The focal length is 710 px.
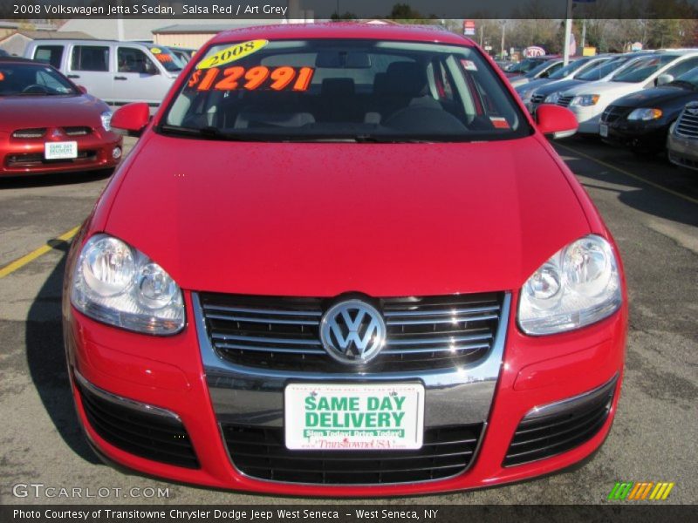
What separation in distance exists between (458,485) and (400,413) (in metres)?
0.31

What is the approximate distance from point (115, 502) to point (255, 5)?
20278mm

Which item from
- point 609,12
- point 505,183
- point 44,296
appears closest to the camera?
point 505,183

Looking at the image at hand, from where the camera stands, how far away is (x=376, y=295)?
197 centimetres

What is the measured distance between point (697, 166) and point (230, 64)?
19.3 ft

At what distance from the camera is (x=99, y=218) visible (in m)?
2.34

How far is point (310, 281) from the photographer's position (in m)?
1.98

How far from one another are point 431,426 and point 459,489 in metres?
0.24

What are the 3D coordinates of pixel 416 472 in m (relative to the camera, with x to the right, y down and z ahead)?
(0.19, 0.61, 2.03)

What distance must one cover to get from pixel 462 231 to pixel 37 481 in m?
1.68

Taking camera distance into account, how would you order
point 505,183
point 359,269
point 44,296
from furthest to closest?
point 44,296
point 505,183
point 359,269

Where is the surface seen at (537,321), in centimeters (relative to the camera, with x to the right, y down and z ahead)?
(54, 17, 204)

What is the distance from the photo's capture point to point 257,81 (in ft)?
11.0

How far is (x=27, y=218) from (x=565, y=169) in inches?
203

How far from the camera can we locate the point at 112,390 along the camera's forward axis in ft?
6.70

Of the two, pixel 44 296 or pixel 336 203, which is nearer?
pixel 336 203

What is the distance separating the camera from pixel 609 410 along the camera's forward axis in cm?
225

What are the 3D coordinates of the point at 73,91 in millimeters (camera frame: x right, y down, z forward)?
(-3397, -2105, 8727)

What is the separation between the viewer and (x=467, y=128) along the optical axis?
10.2 ft

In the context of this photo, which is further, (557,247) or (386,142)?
(386,142)

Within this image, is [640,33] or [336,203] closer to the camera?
[336,203]

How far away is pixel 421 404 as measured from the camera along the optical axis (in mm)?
1926

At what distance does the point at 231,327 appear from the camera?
78.4 inches
